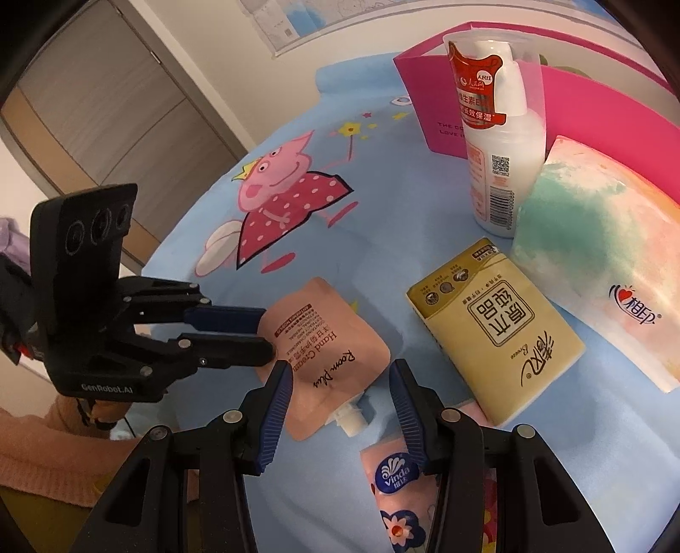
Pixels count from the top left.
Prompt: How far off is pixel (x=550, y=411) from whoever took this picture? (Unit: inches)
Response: It's roughly 3.2 inches from the lens.

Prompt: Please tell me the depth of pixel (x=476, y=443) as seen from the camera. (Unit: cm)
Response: Maybe 6.1 centimetres.

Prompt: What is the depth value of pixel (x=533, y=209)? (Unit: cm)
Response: 7.7 centimetres from the camera.

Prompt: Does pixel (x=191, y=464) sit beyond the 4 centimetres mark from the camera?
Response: yep

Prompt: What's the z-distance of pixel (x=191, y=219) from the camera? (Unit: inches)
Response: Depth: 13.3 inches.

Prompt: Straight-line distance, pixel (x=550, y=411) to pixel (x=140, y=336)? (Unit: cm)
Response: The distance is about 20.5 centimetres.

